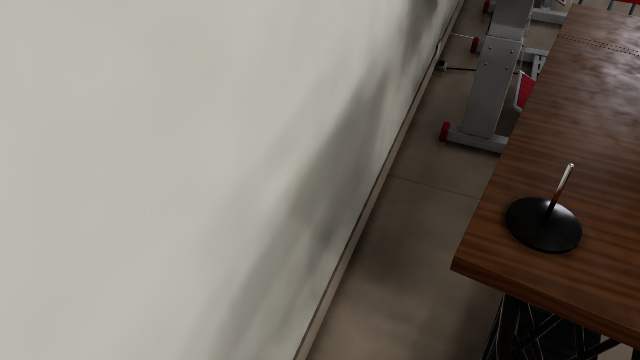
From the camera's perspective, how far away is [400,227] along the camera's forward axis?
1630mm

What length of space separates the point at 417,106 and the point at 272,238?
1.477m

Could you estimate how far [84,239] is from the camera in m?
0.383

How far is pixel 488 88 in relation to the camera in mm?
1751

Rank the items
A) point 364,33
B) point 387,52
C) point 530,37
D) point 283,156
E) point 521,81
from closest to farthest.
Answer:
point 283,156 → point 364,33 → point 387,52 → point 521,81 → point 530,37

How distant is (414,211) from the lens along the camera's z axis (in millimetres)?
1684

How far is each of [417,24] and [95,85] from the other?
1411 millimetres

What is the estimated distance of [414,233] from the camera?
161.2 centimetres

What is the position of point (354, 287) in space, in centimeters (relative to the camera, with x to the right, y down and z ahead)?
(10.0, 31.2, 145.6)

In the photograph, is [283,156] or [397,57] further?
[397,57]

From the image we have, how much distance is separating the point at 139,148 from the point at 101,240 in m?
0.080

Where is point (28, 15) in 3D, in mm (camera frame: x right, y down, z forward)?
(-167, -94, 287)

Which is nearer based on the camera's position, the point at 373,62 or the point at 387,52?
the point at 373,62

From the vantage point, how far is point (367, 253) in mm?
1549

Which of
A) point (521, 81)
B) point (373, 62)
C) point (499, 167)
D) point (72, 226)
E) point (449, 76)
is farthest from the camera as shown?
point (449, 76)

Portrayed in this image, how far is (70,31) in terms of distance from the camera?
31.8cm

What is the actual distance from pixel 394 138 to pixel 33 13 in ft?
5.168

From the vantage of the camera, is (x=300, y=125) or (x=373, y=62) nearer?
(x=300, y=125)

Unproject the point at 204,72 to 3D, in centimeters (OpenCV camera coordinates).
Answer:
(-11.1, -10.3, 48.1)

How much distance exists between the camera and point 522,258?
0.581 metres

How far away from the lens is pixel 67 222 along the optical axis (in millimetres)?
361

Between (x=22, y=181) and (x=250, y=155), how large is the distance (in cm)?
33.8

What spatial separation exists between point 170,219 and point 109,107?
0.155m
